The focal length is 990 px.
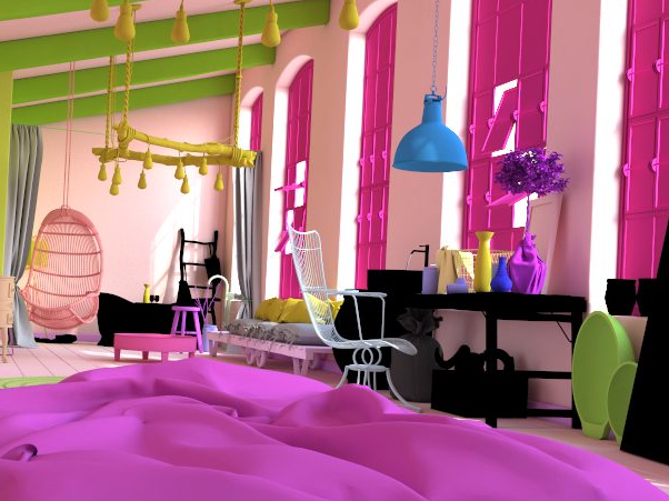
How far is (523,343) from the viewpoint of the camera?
22.6 ft

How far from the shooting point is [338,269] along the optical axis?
1036 cm

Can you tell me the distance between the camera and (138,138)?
9.57 meters

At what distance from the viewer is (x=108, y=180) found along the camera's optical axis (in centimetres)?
1431

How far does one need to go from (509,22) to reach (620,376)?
339 centimetres

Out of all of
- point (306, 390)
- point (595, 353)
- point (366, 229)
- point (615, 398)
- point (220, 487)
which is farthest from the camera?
point (366, 229)

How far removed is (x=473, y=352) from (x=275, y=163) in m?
6.47

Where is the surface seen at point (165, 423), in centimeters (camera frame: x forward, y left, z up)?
(215, 37, -38)

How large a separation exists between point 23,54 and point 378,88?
3.62m

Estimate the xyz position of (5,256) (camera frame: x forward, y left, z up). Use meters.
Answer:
(11.83, 4.04, -0.06)

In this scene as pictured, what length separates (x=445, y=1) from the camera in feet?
27.6

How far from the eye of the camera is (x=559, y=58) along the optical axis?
6744 millimetres

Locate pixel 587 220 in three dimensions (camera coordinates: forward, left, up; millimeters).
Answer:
(6320, -1576, 184)

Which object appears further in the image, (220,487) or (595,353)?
(595,353)

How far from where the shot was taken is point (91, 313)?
1050cm

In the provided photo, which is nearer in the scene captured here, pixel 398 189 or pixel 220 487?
pixel 220 487

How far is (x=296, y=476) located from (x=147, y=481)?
28 centimetres

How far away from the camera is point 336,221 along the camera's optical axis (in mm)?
10488

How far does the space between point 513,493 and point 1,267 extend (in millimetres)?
9680

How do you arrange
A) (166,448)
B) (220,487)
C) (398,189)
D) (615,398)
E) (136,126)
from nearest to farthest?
1. (220,487)
2. (166,448)
3. (615,398)
4. (398,189)
5. (136,126)

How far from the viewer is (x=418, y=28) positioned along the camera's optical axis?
887cm

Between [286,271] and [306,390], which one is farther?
[286,271]

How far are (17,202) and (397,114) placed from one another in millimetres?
5366
